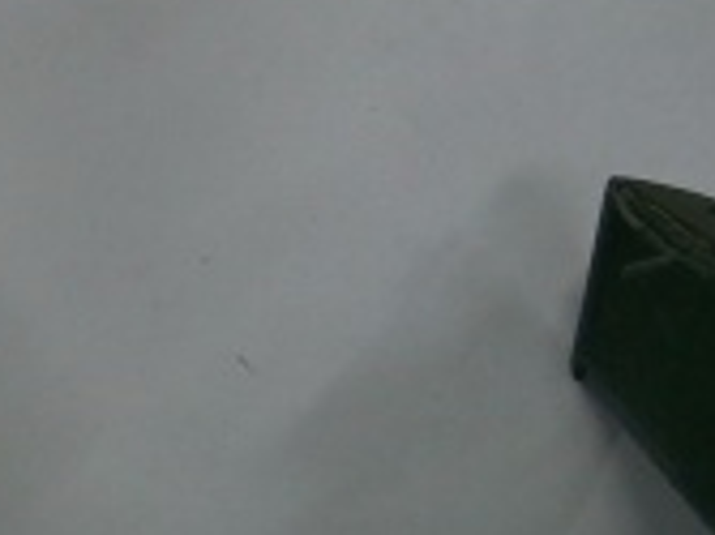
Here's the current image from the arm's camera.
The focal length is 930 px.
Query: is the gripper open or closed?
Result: can't tell from this view
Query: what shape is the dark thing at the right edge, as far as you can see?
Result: the part in view is a blocky wedge with straight edges and a pointed corner at its top left.
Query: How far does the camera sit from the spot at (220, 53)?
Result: 0.122 metres
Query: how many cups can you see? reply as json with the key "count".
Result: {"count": 0}
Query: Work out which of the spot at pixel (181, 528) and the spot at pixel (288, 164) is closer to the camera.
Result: The spot at pixel (181, 528)
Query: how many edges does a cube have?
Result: a cube has twelve edges.
